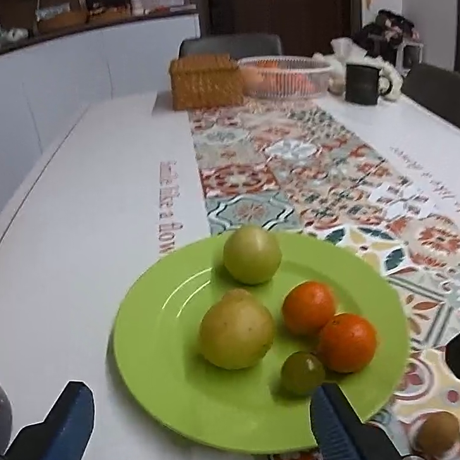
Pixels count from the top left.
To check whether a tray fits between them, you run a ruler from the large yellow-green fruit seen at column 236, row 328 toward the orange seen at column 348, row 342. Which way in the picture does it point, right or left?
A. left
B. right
B

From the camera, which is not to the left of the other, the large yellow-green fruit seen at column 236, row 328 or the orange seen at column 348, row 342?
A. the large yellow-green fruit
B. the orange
B

